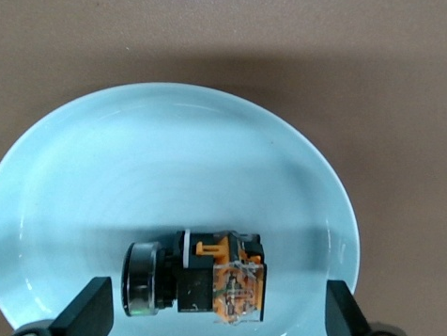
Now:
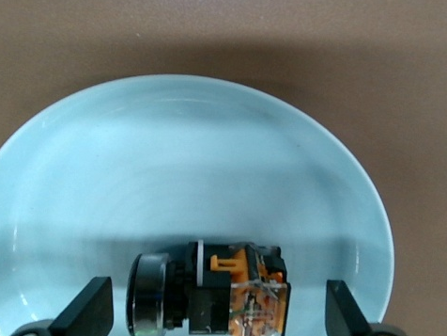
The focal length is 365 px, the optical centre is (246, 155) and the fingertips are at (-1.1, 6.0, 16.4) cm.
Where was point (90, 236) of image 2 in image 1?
[89, 228]
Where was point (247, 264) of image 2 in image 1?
[229, 249]
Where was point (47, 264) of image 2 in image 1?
[50, 255]
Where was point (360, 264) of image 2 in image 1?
[331, 248]
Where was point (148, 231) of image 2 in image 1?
[141, 221]
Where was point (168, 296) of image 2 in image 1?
[158, 279]
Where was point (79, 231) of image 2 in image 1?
[79, 223]
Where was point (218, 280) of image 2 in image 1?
[202, 262]
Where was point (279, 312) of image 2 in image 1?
[257, 290]
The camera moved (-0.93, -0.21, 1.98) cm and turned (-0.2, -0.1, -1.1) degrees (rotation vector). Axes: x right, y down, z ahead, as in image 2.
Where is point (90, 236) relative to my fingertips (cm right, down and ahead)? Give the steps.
Match in image 1: (89, 228)
Lens distortion: small
Without the rotation = (89, 228) rotated by (0.2, 0.1, 1.1) degrees = (89, 224)
Disparity in y = 224 - 236 = -12 px
Pixels from centre = 224 - 155 = 69 px
Depth = (focal length * move down - pixels from centre * move ahead) / disparity = (365 * (-0.21) - 69 * 1.98) / (-12) = (-76.65 - 136.62) / (-12) = -213.27 / (-12) = 17.8 cm
Right of the camera = (x - centre x) * depth / focal length = (90 - 246) * 17.8 / 365 = -7.6 cm
Down from the camera = (y - centre y) * depth / focal length = (236 - 155) * 17.8 / 365 = 4.0 cm
From the fingertips = (right, down, depth) - fingertips = (-7.6, 4.0, 17.8) - (-1.1, 6.0, 16.4) = (-6.5, -2.0, 1.4) cm
Would closing now pinch that exact spot? no
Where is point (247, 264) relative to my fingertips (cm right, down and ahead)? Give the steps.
Match in image 1: (229, 249)
Lens distortion: small
Without the rotation = (229, 249) rotated by (0.2, 0.1, 1.1) degrees = (228, 247)
Disparity in x = 228 - 247 = -19 px
Pixels from centre = 228 - 246 = -18 px
Depth = (focal length * move right - pixels from centre * move ahead) / disparity = (365 * (-0.93) - (-18) * 1.98) / (-19) = (-339.45 - (-35.64)) / (-19) = -303.81 / (-19) = 16.0 cm
Right of the camera = (x - centre x) * depth / focal length = (247 - 246) * 16.0 / 365 = 0.0 cm
Down from the camera = (y - centre y) * depth / focal length = (264 - 155) * 16.0 / 365 = 4.8 cm
From the fingertips = (right, down, depth) - fingertips = (0.0, 4.8, 16.0) - (-1.1, 6.0, 16.4) = (1.1, -1.2, -0.4) cm
Would closing now pinch that exact spot? maybe
